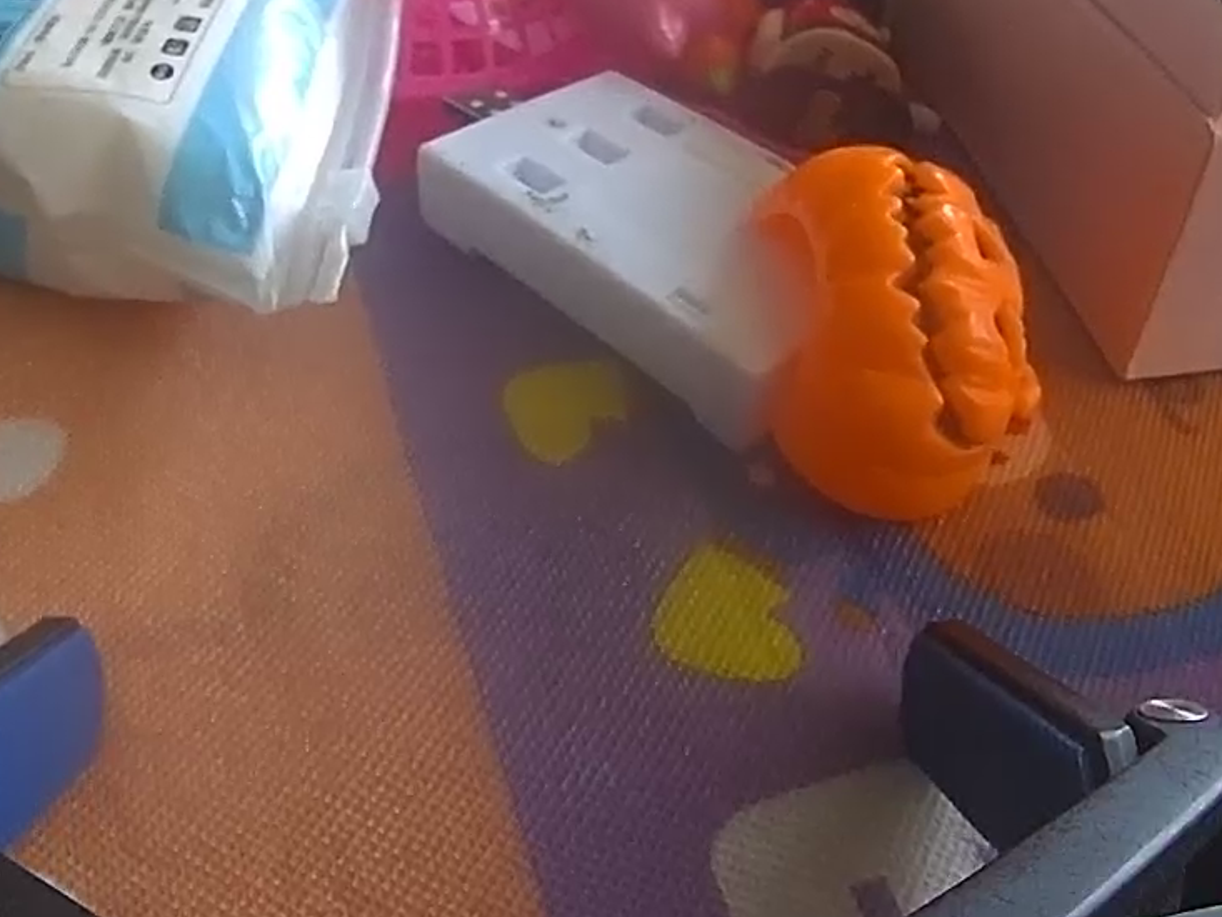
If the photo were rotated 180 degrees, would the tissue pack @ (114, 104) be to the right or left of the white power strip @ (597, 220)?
right

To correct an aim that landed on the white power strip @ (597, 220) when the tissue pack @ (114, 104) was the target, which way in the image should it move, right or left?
left

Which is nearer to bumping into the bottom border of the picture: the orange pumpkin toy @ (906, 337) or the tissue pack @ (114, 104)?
the orange pumpkin toy

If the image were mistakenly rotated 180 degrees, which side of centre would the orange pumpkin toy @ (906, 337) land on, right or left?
left

